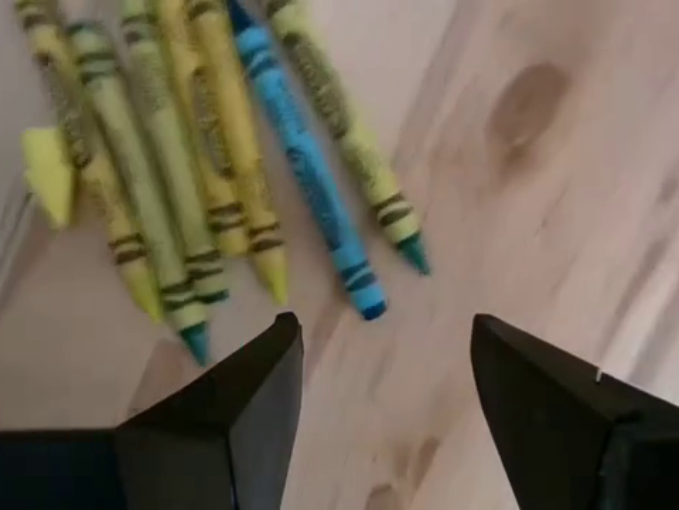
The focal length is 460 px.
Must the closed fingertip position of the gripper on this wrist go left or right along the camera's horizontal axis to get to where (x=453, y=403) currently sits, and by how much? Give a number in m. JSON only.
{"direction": "right", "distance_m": 0.021}

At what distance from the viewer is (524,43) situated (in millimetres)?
126

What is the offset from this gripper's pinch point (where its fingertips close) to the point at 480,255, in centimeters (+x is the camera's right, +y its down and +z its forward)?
(2.7, -1.8, 2.3)

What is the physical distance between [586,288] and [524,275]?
0.065ft

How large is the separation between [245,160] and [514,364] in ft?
0.263

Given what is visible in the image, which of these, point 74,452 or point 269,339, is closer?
point 74,452

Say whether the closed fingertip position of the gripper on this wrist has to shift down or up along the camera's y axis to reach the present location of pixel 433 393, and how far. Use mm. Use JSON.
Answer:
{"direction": "down", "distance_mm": 23}

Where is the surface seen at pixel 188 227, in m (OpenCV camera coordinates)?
(-0.039, -0.007, 0.120)

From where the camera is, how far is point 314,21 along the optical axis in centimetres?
12.3

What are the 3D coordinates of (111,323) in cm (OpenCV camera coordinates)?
(-6.4, 1.9, 13.0)

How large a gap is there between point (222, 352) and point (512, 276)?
3.42 inches

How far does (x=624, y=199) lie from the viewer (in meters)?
0.132

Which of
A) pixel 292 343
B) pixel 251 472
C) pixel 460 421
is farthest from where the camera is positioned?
pixel 460 421

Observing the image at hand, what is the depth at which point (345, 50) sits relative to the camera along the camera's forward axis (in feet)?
0.407

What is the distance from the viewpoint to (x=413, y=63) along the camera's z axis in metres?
0.125

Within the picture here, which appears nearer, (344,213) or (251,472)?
(251,472)

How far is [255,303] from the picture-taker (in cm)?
13.1

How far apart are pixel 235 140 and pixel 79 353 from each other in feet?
0.244

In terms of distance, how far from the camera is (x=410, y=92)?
12.6 centimetres

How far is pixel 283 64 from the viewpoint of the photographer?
0.397ft

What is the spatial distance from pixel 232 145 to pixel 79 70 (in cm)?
4.1

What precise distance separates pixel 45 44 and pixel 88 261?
55 mm

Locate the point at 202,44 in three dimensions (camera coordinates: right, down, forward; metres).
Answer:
(-0.034, -0.052, 0.114)

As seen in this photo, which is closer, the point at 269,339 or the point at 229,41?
the point at 269,339

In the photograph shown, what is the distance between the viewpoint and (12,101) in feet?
0.398

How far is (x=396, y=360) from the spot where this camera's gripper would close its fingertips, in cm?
2.9

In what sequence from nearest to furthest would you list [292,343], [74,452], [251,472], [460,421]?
[74,452] < [251,472] < [292,343] < [460,421]
